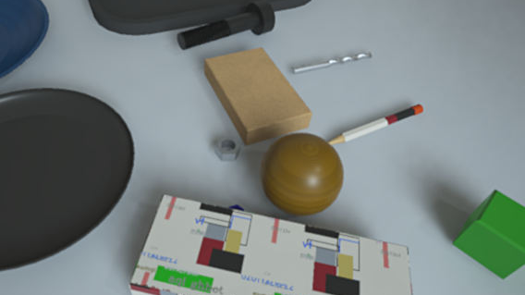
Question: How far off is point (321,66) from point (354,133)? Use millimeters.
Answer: 82 mm

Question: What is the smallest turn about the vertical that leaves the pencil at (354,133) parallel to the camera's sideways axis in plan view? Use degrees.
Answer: 30 deg

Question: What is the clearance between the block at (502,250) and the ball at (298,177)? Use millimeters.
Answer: 75 mm

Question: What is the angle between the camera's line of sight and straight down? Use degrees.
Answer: 41 deg

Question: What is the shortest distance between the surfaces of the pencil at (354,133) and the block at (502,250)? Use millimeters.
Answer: 83 mm

